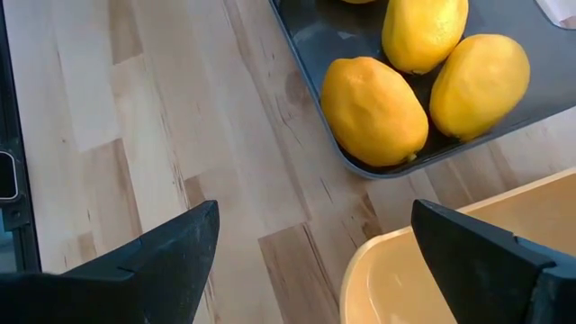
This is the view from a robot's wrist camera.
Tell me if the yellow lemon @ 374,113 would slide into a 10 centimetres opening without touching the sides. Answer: yes
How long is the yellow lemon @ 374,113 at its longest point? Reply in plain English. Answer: 7.3 centimetres end to end.
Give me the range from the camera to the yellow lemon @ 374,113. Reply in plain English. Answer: I'd say 16.7 centimetres.
